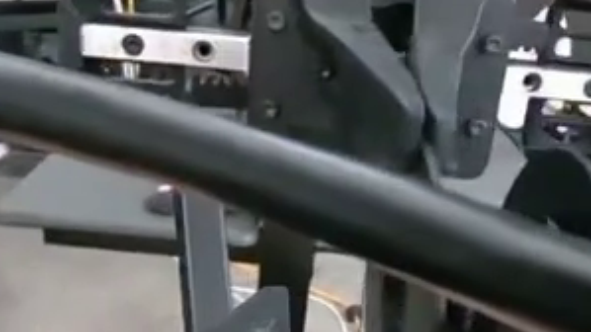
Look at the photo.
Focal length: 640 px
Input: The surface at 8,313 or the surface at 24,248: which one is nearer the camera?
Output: The surface at 8,313, I think.
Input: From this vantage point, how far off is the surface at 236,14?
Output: It's about 0.19 metres away.
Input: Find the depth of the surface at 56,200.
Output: That's 0.91 metres.
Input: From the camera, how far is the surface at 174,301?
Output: Roughly 2.31 metres.
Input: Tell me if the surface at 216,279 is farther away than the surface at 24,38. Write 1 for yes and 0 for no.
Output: 0
